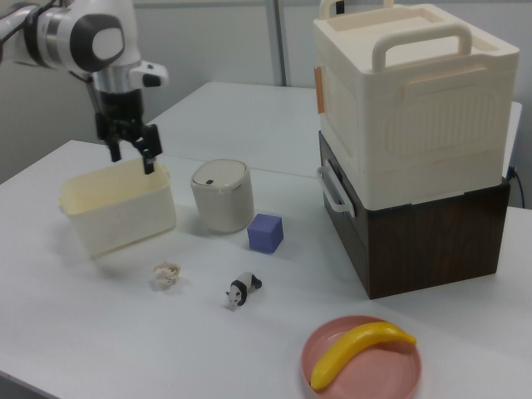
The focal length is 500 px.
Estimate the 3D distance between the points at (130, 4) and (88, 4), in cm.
8.8
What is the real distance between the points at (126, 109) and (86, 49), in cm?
16.4
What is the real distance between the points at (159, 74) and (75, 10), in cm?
17.7
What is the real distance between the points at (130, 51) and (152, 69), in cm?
4.9
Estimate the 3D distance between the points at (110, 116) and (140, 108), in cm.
5.6
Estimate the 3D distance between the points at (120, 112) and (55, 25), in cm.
19.6
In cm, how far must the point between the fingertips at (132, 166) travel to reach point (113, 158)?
4.6
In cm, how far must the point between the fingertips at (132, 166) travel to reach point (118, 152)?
4.8
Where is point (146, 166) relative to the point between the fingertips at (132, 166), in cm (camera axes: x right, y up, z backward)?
3.7, -0.2, 3.7
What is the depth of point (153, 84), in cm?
91.4
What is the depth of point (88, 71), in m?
0.805
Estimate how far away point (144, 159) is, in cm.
97.3
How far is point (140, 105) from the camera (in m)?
0.947
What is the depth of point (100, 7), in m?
0.804
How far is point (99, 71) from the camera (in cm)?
88.1
